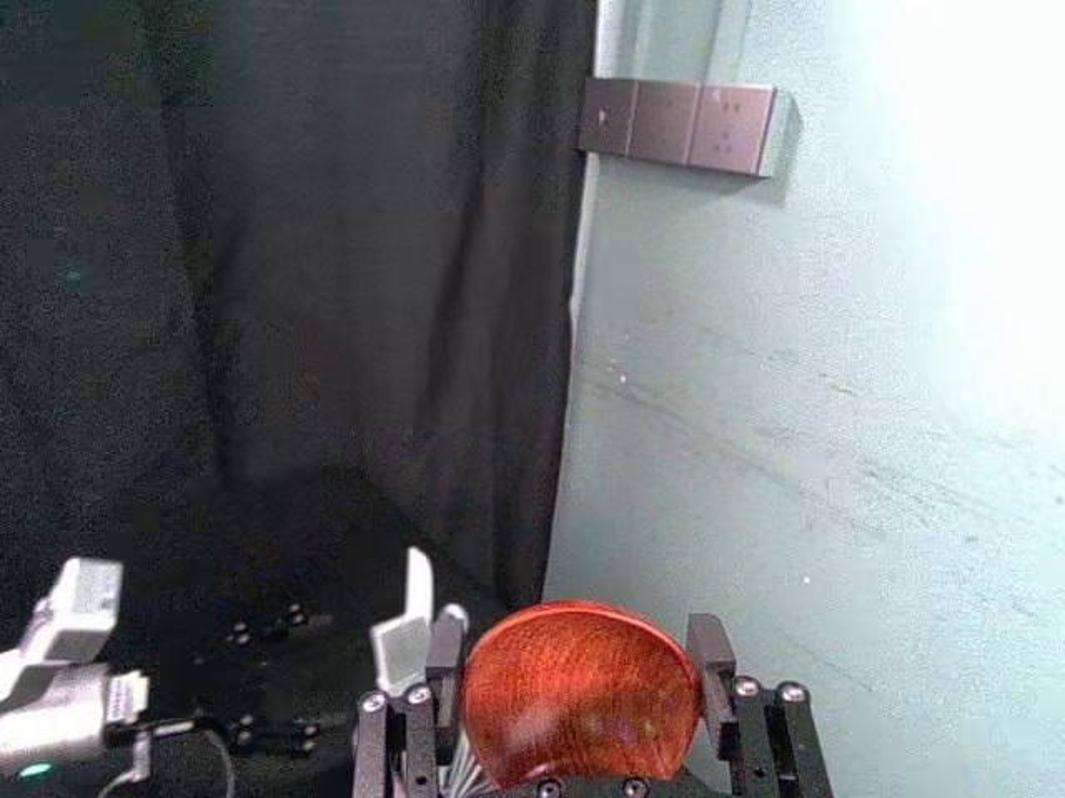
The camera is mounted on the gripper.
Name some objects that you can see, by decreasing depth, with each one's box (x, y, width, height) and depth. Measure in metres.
1. electrical outlet: [629, 81, 72, 84], 0.757 m
2. black curtain: [0, 0, 594, 605], 0.743 m
3. electrical outlet: [687, 85, 90, 91], 0.701 m

